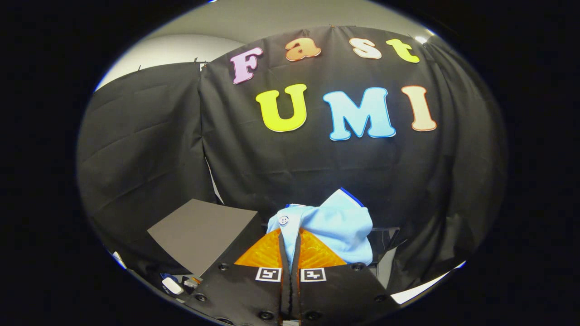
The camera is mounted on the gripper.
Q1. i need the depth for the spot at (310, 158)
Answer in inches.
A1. 33.0 inches or so.

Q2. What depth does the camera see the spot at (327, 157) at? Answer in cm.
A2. Roughly 80.1 centimetres from the viewpoint.

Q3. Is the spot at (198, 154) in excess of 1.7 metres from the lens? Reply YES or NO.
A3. NO.

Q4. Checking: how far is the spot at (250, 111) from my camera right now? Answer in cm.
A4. Close to 84.5 centimetres.

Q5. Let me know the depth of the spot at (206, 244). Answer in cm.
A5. It's 29.6 centimetres away.

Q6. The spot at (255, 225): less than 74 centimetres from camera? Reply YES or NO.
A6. YES.

